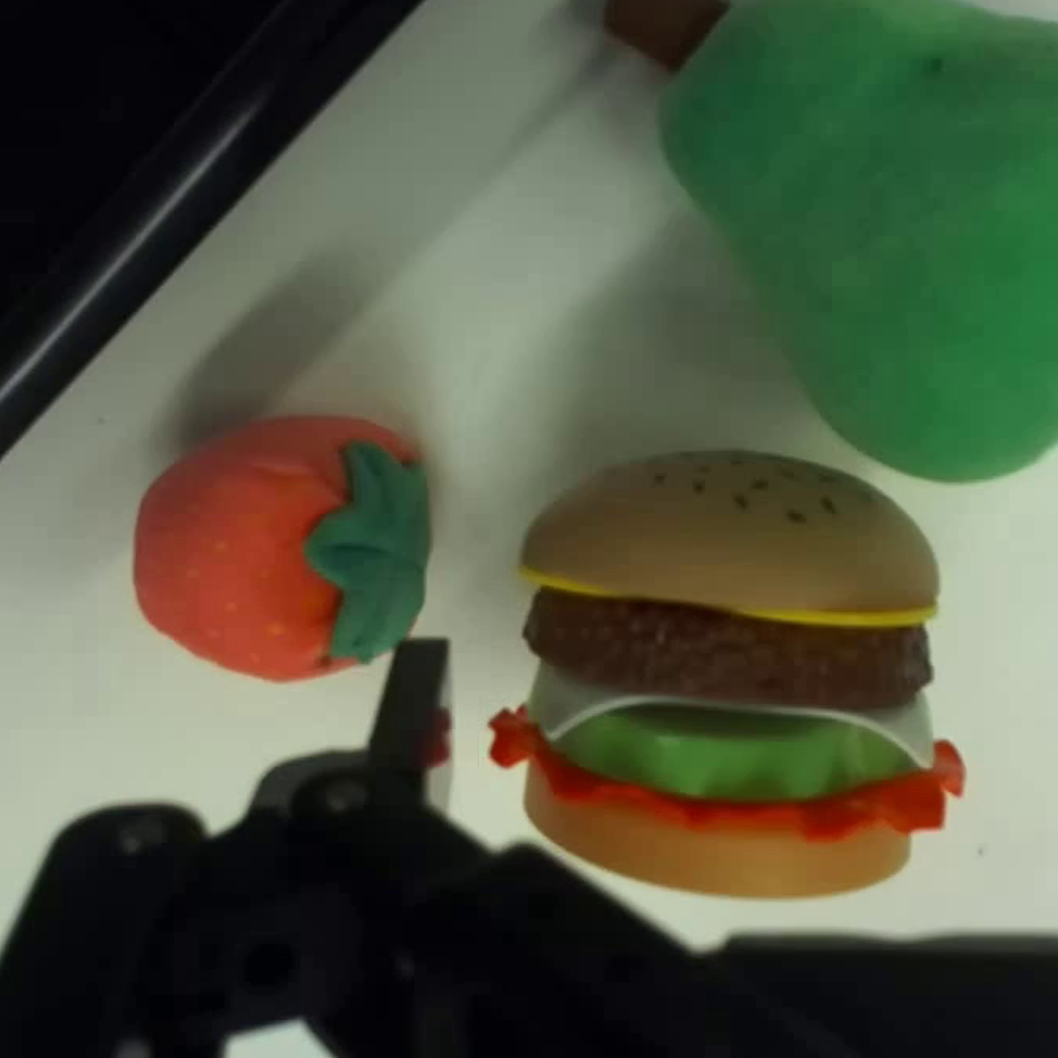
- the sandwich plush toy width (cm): 6
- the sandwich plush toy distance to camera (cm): 16
